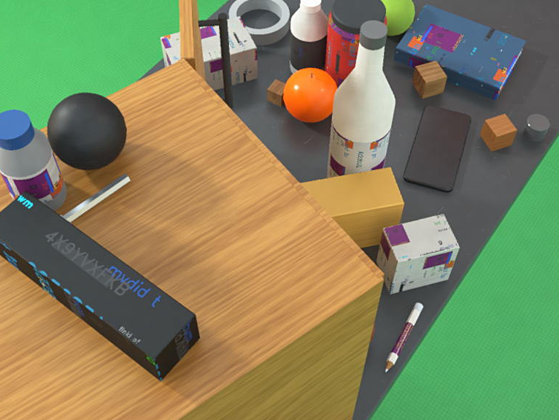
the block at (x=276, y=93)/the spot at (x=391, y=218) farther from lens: The block at (x=276, y=93)
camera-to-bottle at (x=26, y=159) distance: 60.3 centimeters
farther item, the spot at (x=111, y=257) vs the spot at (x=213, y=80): The spot at (x=213, y=80)
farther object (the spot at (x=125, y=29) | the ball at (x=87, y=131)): The spot at (x=125, y=29)
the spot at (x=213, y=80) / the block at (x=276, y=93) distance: 10.1 centimeters
